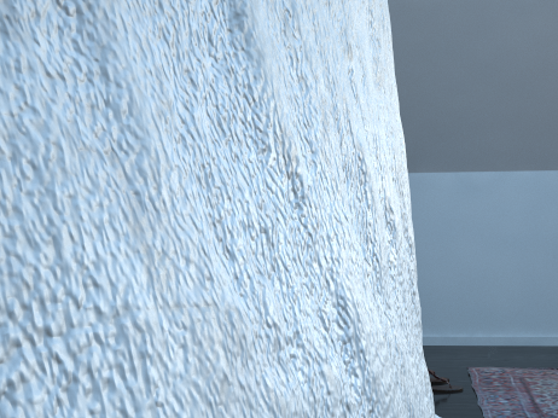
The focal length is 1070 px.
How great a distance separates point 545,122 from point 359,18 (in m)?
5.37

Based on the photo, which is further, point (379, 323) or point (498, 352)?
point (498, 352)

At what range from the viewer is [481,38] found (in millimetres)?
5330

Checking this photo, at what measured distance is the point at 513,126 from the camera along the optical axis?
5684 millimetres

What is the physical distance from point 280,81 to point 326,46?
2.8 inches

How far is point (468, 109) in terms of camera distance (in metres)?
5.63

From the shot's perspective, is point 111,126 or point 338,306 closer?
point 111,126

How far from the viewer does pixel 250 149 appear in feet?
0.94

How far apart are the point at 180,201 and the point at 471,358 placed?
5.44 m

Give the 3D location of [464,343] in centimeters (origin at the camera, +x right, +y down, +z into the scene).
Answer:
(101, 73, 594)

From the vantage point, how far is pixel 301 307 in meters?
0.29

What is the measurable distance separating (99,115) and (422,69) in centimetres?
537

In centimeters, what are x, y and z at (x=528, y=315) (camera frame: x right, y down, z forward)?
(136, 58, 590)

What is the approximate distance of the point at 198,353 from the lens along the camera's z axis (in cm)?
21

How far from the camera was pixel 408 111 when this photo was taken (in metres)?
5.67

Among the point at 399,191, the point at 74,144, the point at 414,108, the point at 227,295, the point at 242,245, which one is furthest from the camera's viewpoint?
the point at 414,108

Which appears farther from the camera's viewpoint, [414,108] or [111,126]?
[414,108]

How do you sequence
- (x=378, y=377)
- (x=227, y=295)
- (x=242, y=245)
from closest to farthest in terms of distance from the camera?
(x=227, y=295) → (x=242, y=245) → (x=378, y=377)

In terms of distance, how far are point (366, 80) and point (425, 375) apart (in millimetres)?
138

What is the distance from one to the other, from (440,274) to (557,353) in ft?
2.45

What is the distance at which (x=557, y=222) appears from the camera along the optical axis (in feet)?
19.3

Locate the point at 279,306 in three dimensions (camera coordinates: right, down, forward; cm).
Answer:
(0, 2, 27)

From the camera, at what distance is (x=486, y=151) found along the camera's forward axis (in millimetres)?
5810
